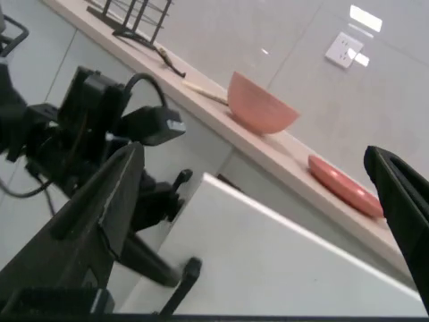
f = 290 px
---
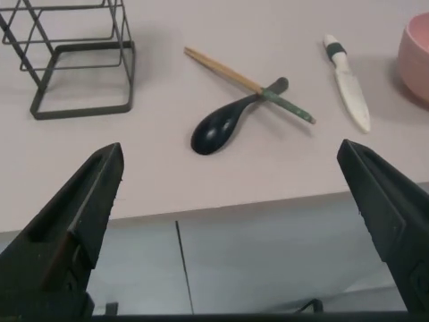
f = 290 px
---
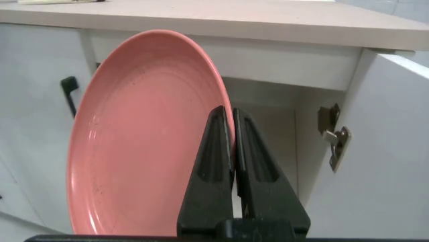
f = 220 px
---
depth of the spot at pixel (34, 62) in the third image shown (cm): 37
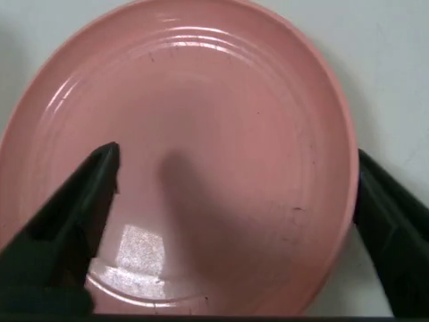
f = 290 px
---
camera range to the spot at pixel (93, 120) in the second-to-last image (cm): 20
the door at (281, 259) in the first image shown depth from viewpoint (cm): 29
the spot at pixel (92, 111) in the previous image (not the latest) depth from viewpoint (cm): 20
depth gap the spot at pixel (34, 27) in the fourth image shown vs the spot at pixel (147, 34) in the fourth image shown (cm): 4
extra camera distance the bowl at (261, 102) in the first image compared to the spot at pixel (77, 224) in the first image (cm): 41
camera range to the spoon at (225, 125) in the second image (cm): 31
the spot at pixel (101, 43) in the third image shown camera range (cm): 31
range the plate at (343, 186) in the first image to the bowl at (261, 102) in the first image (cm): 19
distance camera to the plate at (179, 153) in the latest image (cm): 15
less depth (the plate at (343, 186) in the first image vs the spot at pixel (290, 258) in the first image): spot at pixel (290, 258) in the first image
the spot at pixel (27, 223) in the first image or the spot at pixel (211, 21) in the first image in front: spot at pixel (27, 223) in the first image
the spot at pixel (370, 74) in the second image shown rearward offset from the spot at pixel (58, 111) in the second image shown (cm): 9
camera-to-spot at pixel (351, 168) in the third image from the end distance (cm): 12
